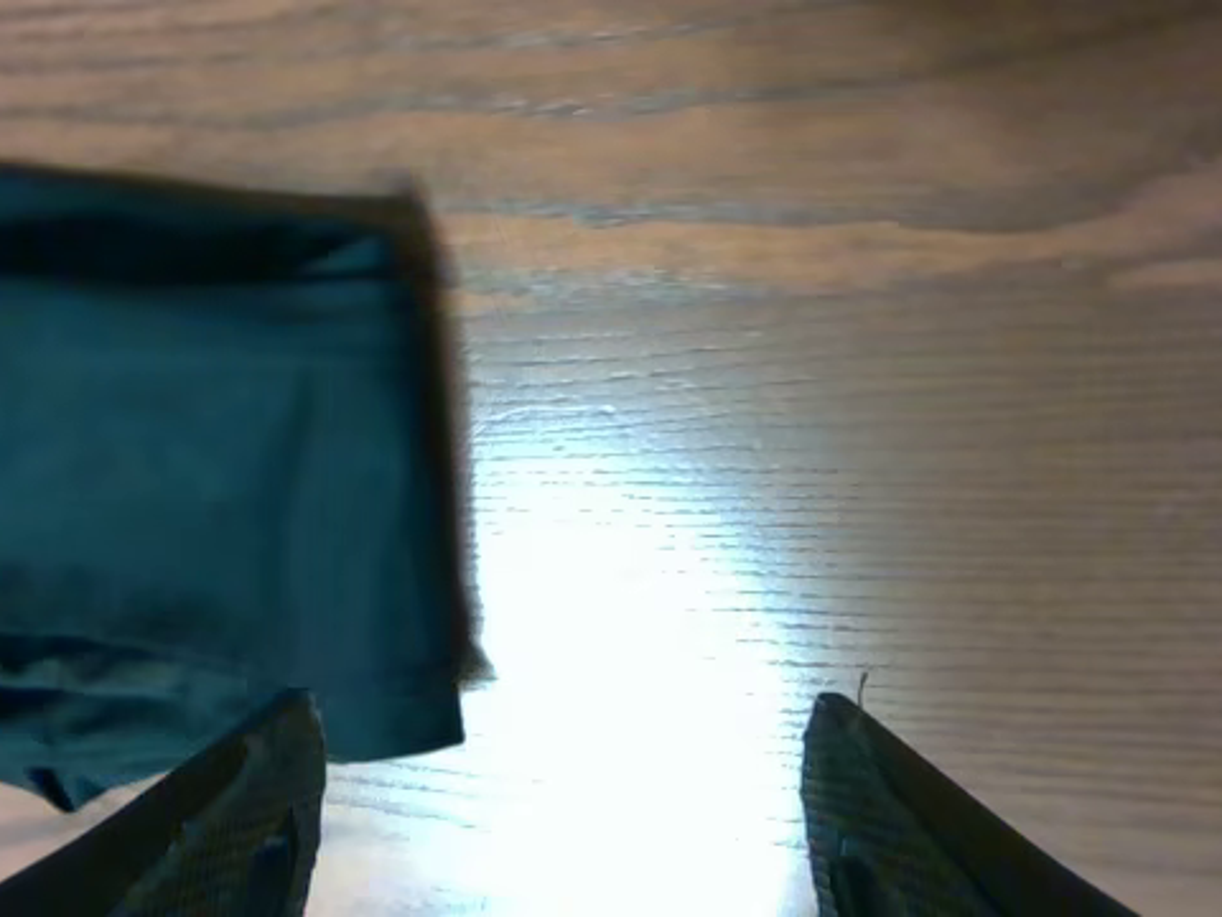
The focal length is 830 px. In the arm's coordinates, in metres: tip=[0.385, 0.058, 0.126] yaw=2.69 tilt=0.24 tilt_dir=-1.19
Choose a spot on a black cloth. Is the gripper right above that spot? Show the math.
Black cloth: at (105, 533)
Where the gripper would land: (658, 453)
Gap right in the picture ≈ -0.170 m
Gap up in the picture ≈ -0.034 m
Picture right, in the arm's axes = (cos(yaw), sin(yaw)) = (cos(2.69), sin(2.69)) = (-0.900, 0.436)
Picture up, in the arm's axes = (-sin(yaw), cos(yaw)) = (-0.436, -0.900)
Move = gap right · picture right + gap up · picture up = -0.170 · (-0.900, 0.436) + (-0.034) · (-0.436, -0.900) = (0.168, -0.044) m
New position = tip + move = (0.385, 0.058) + (0.168, -0.044) = (0.553, 0.014) m
Length of the move = √(0.168² + (-0.044)²) = 0.174 m
Lined up (within 0.02 m)? 0.174 ≥ 0.02, so no
